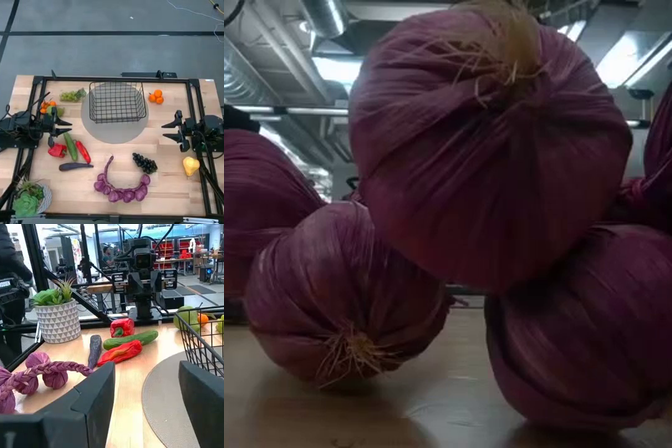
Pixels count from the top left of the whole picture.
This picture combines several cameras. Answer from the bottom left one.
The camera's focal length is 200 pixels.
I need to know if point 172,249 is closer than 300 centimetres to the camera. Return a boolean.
False
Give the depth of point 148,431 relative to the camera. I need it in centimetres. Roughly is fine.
28
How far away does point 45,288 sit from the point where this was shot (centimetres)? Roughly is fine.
76
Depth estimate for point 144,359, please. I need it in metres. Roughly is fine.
0.48
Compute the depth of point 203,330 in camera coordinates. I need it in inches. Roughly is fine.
24
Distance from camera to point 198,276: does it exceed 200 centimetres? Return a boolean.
True
